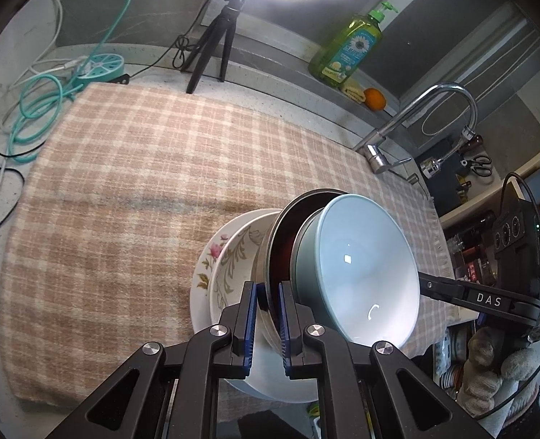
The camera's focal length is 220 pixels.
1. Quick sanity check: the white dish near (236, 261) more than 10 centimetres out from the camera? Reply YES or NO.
YES.
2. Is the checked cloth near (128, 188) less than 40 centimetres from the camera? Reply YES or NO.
YES.
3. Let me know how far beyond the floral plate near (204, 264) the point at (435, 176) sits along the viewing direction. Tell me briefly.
by 43.4 centimetres
